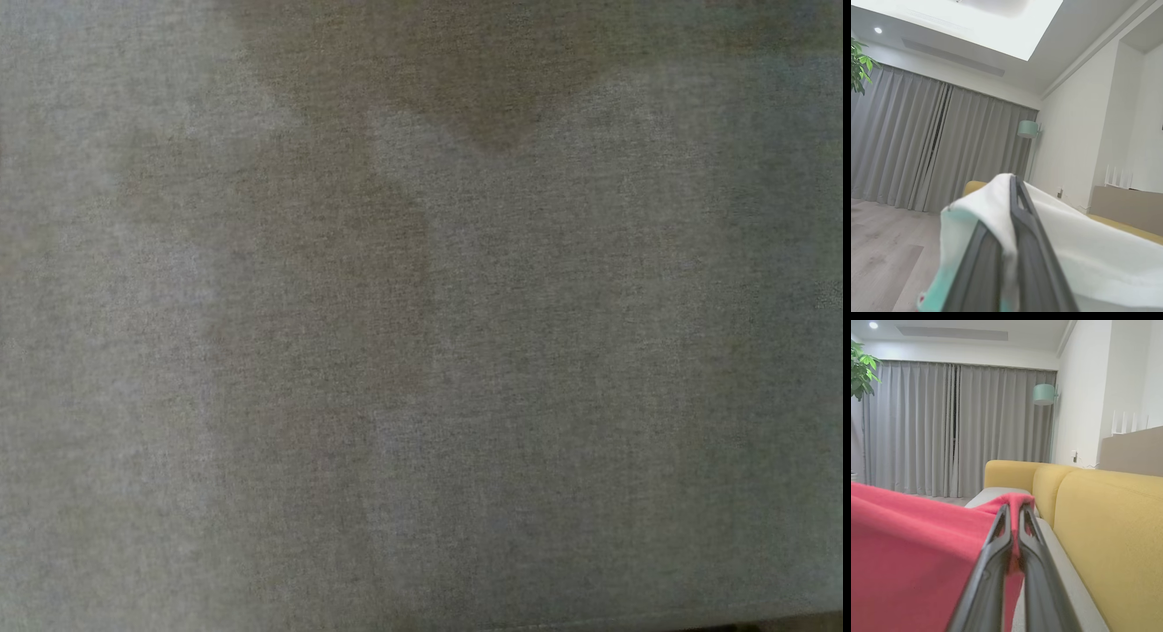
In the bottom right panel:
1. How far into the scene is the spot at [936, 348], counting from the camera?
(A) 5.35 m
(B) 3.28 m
B
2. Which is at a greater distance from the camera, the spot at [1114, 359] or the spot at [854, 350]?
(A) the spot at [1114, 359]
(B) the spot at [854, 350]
B
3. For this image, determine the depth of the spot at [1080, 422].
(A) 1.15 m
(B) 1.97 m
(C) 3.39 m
B
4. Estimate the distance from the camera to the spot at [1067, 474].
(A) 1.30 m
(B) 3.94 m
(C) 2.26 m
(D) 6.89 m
A
